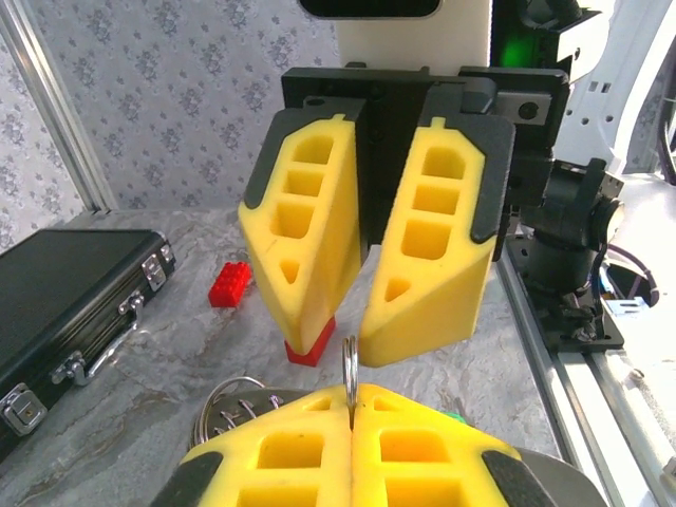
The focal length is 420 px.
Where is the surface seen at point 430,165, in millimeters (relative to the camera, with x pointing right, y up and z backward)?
(24, 24, -112)

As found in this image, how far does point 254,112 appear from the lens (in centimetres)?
71.3

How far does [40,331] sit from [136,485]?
0.565 feet

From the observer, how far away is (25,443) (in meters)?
0.360

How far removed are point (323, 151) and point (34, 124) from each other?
2.661 ft

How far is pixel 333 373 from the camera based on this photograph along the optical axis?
394 millimetres

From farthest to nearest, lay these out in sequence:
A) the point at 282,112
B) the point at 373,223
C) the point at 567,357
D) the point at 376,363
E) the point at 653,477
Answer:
the point at 567,357 → the point at 653,477 → the point at 373,223 → the point at 282,112 → the point at 376,363

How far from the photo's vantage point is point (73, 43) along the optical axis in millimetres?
681

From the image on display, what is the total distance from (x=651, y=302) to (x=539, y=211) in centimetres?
17.0

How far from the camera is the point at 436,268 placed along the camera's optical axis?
94 millimetres

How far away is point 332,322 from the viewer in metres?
0.438

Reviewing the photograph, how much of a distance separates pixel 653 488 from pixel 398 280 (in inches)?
12.50

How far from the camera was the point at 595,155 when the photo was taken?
1.192 feet

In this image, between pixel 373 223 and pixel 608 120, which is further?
pixel 608 120

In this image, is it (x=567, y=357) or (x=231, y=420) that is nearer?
(x=231, y=420)

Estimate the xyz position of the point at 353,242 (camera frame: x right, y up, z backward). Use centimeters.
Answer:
(0.3, 0.4, -13.9)

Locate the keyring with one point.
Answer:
(351, 365)

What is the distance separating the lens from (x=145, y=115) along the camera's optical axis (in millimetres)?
739
